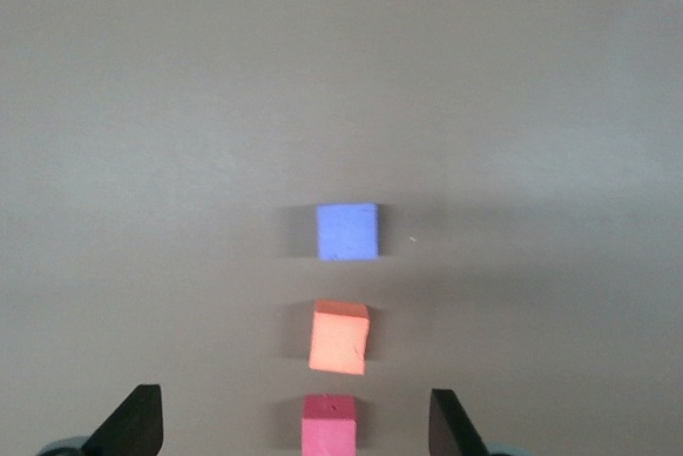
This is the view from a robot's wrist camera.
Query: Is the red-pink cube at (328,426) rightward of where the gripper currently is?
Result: Yes.
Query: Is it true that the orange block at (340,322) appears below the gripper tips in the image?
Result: No.
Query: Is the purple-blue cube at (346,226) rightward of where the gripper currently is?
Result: Yes.
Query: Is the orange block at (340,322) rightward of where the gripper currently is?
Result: Yes.
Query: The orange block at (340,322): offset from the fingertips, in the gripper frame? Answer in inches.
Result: 1.1 inches to the right; 2.2 inches down; 13.1 inches forward.
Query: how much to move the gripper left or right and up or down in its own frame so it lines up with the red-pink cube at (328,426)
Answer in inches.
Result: 0.5 inches to the right; 6.8 inches down.
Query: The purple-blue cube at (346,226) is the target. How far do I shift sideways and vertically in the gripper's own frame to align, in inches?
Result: 1.3 inches to the right; 2.0 inches up.
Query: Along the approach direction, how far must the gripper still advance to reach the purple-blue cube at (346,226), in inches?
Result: 12.6 inches.
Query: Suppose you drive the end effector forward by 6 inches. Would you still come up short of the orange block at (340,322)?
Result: Yes.
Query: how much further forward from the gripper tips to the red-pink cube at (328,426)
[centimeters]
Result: 32.9 centimeters.
